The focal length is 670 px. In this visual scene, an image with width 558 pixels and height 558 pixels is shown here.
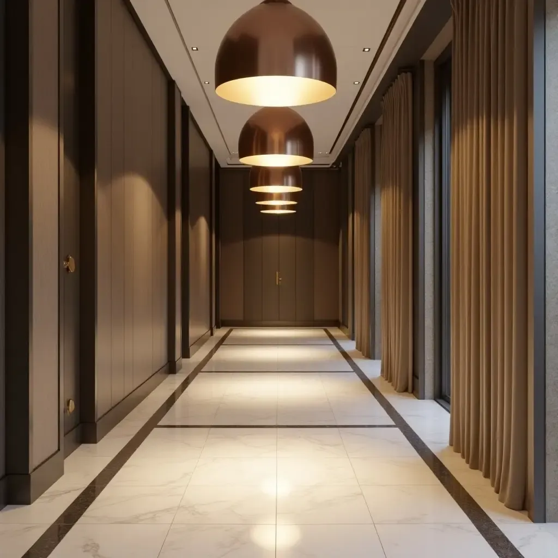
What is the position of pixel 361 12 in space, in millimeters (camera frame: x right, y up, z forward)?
(746, 2411, 6012)

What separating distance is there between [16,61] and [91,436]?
284cm

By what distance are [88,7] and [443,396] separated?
191 inches

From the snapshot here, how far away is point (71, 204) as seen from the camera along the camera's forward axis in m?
4.96

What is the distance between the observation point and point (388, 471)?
14.5ft

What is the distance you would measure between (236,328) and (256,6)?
40.0ft

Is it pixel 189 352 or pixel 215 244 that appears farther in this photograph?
pixel 215 244

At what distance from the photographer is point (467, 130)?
470cm

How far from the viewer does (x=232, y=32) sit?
9.71 ft

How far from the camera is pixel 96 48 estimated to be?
5.22 m

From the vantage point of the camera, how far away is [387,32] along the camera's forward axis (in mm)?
6465

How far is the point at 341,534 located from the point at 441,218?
13.6ft

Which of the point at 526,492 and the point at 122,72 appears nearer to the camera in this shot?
the point at 526,492

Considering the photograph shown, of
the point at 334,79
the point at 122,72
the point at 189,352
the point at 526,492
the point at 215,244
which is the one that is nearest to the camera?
the point at 334,79

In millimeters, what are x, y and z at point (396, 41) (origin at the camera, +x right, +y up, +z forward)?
(1182, 2383, 6664)

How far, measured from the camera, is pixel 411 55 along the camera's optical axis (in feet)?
22.4

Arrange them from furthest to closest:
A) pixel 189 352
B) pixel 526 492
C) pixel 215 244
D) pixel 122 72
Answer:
pixel 215 244
pixel 189 352
pixel 122 72
pixel 526 492

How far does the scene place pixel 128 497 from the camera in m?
3.93

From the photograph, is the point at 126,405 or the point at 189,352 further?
the point at 189,352

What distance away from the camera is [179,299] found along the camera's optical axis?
902cm

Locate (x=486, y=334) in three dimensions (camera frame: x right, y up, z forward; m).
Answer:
(1.35, -0.36, 4.30)

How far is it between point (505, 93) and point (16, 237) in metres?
2.95

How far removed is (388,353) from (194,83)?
4142 millimetres
